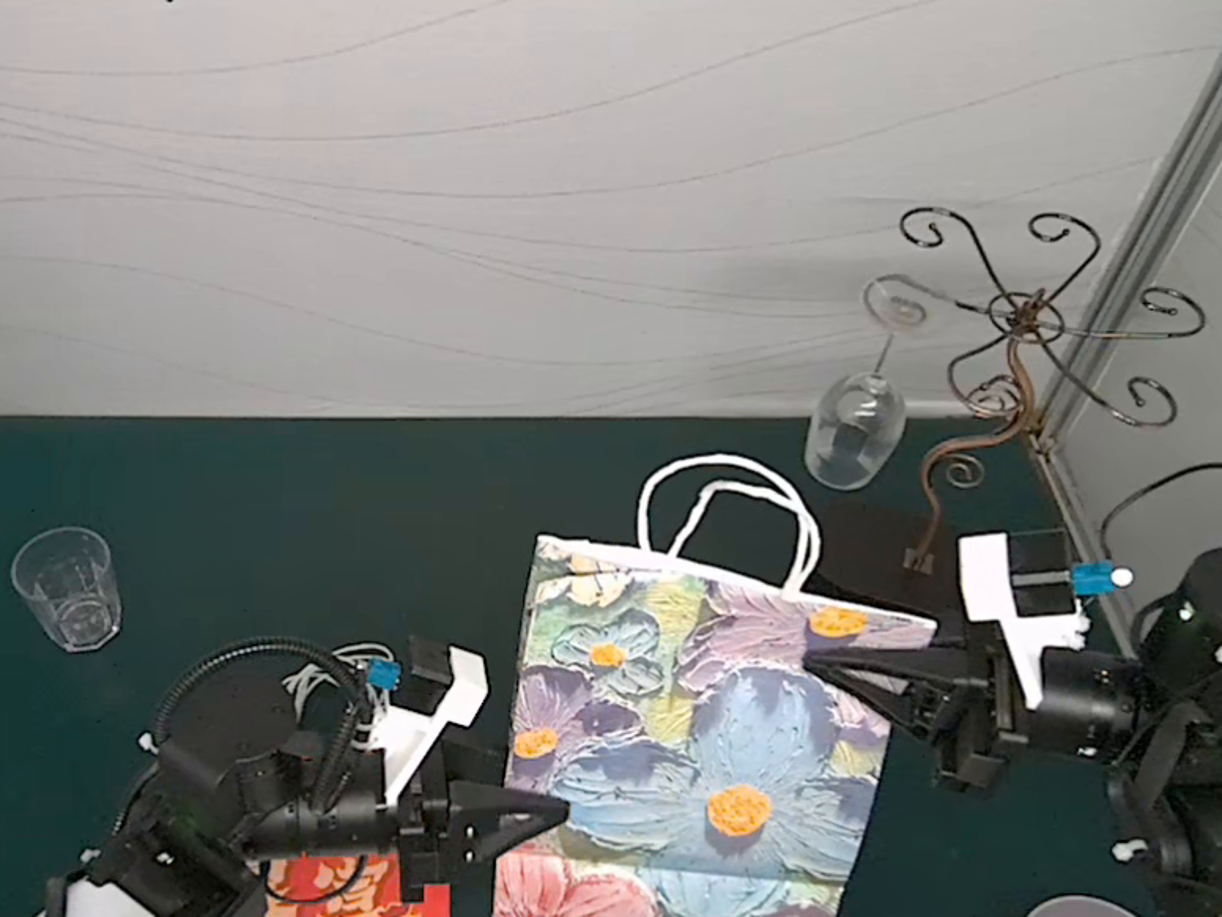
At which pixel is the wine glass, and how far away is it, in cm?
(857, 423), 95.4 cm
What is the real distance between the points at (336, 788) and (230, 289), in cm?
65.7
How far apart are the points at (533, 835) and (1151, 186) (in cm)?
85.5
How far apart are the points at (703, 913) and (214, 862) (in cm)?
29.9
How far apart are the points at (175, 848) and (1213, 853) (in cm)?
50.8
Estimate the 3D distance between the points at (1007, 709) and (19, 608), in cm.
80.4
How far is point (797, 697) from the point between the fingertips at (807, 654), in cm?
3.0
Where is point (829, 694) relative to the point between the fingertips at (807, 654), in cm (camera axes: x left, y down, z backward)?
-1.6, 2.3, -1.3
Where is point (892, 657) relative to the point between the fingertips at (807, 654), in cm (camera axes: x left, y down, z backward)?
-3.5, -0.1, 2.8
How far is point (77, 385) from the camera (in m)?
1.225
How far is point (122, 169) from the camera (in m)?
1.033
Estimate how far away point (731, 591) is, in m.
0.596
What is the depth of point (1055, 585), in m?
0.512
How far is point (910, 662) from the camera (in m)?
0.585
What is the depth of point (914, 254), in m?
0.906
